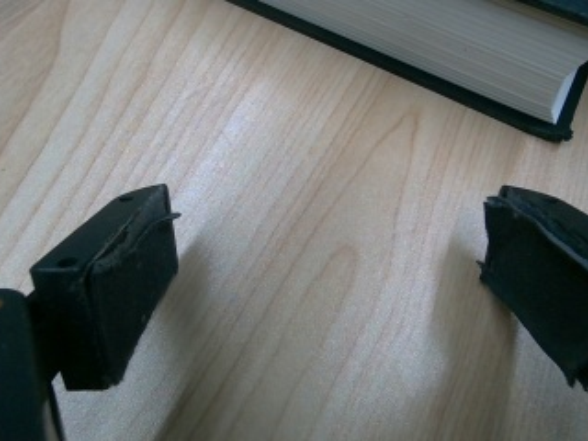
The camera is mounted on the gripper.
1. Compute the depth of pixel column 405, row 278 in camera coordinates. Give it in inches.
About 3.9 inches.
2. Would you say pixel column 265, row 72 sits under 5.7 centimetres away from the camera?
No.
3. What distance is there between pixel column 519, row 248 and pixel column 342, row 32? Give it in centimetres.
About 8.8 centimetres.
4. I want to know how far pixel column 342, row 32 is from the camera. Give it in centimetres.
About 12.8 centimetres.
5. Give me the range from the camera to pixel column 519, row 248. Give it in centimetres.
About 7.9 centimetres.
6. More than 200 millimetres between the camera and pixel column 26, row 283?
No.
